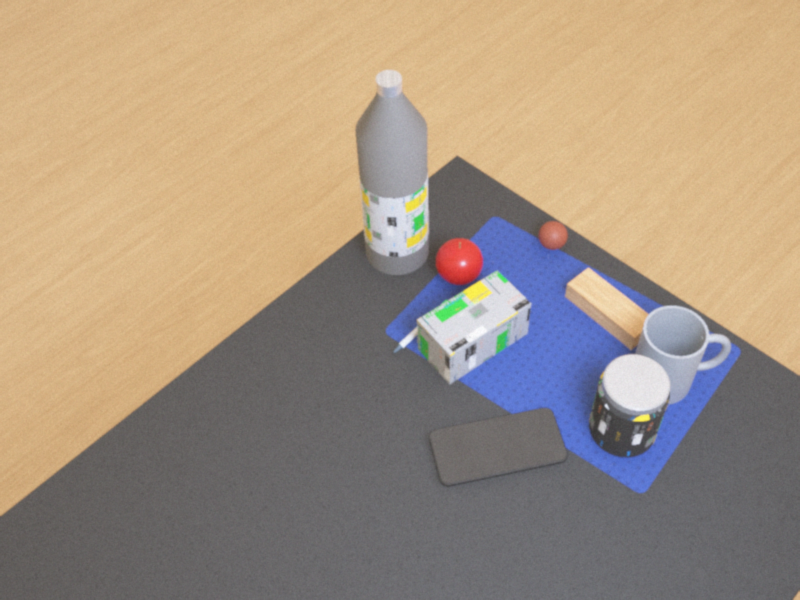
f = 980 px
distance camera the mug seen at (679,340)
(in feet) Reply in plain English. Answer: The range from the camera to the mug seen at (679,340) is 4.0 ft.
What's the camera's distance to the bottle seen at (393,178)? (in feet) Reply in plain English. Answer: From the viewpoint of this photo, the bottle seen at (393,178) is 3.9 ft away.
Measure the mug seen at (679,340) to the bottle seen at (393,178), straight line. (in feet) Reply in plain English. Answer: The bottle seen at (393,178) lies at a distance from the mug seen at (679,340) of about 1.3 ft.
